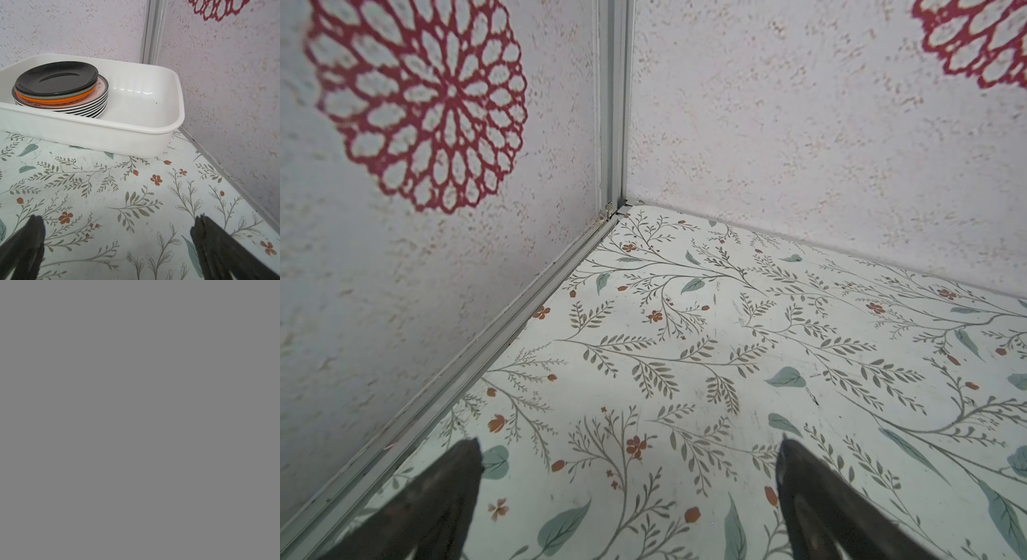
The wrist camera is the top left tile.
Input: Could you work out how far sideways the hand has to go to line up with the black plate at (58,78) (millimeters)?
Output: Should be 128 millimeters to the left.
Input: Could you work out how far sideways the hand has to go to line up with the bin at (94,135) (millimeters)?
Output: Should be 39 millimeters to the left.
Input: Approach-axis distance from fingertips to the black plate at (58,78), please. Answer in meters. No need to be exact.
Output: Estimated 0.28 meters.
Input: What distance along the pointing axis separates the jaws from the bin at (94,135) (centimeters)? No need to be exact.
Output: 14 centimeters forward.
